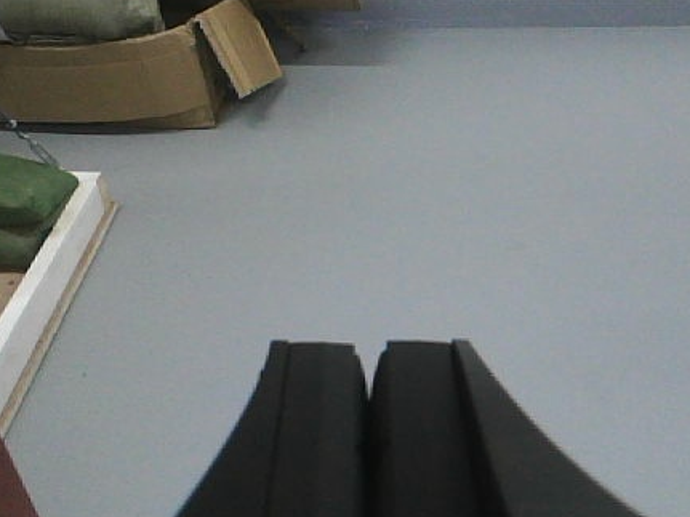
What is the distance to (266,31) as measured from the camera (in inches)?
87.27

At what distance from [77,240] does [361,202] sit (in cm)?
56.4

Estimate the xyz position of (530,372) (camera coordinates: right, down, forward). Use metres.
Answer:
(0.303, 0.185, 1.312)

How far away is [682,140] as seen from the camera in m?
1.798

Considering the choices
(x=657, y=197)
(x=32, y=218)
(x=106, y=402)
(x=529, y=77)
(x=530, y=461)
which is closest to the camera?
(x=530, y=461)

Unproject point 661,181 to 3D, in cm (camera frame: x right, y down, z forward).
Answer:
(67.9, -16.5, 168.2)

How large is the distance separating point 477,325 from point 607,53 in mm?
1115

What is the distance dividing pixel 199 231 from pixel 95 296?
0.800ft

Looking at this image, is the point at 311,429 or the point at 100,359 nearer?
the point at 311,429

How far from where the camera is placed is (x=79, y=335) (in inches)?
55.90

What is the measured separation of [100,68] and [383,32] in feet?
2.831

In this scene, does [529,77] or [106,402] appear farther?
[529,77]

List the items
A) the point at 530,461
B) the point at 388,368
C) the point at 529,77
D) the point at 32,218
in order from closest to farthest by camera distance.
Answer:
the point at 530,461, the point at 388,368, the point at 32,218, the point at 529,77

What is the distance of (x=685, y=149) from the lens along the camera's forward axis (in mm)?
1770

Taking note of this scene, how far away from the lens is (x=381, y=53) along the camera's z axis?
7.154 feet

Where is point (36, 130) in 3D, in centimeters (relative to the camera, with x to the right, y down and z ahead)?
(-74.5, -31.1, 193.4)

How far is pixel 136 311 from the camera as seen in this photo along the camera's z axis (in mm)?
1458

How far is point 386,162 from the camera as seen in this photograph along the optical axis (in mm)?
1781

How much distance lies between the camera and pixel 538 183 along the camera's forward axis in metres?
1.695

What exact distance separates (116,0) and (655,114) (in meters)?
1.272

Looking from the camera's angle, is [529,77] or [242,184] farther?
[529,77]

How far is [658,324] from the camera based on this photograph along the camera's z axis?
1377 mm

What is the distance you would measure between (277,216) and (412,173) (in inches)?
12.61
